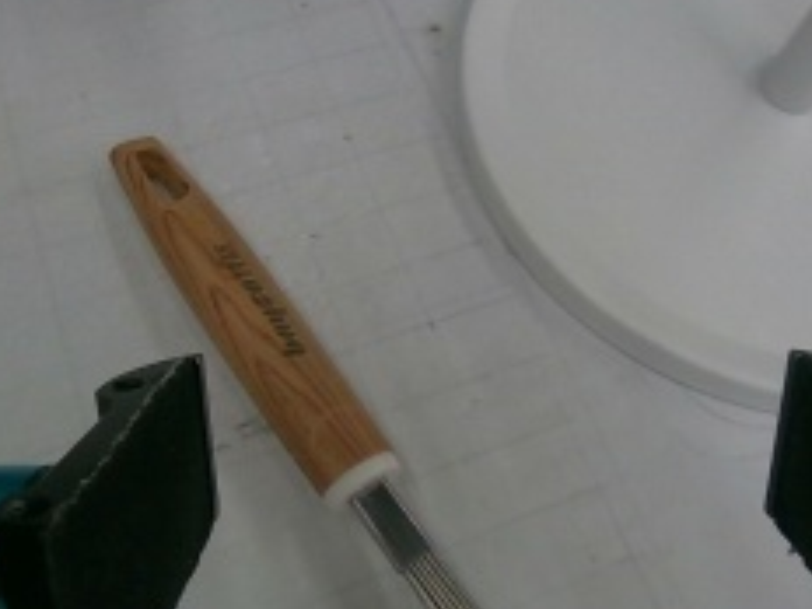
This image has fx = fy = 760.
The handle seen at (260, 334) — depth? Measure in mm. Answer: around 184 mm
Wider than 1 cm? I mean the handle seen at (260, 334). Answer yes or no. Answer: yes
